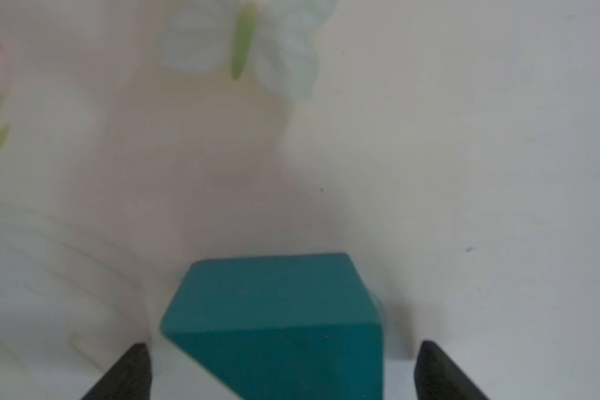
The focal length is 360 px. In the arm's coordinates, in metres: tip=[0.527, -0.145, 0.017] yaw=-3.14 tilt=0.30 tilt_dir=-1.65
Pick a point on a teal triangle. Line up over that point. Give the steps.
Teal triangle: pixel (285, 329)
Where the gripper would land: (287, 365)
Gap right in the picture ≈ -0.001 m
Gap up in the picture ≈ 0.024 m
Picture right, in the arm's axes = (cos(yaw), sin(yaw)) = (cos(-3.14), sin(-3.14)) = (-1.000, -0.002)
Picture up, in the arm's axes = (-sin(yaw), cos(yaw)) = (0.002, -1.000)
Move = gap right · picture right + gap up · picture up = -0.001 · (-1.000, -0.002) + 0.024 · (0.002, -1.000) = (0.001, -0.024) m
New position = tip + move = (0.527, -0.145) + (0.001, -0.024) = (0.528, -0.169) m
Length of the move = √(0.001² + (-0.024)²) = 0.024 m
Lined up to begin with (within 0.02 m)? 0.024 ≥ 0.02, so no
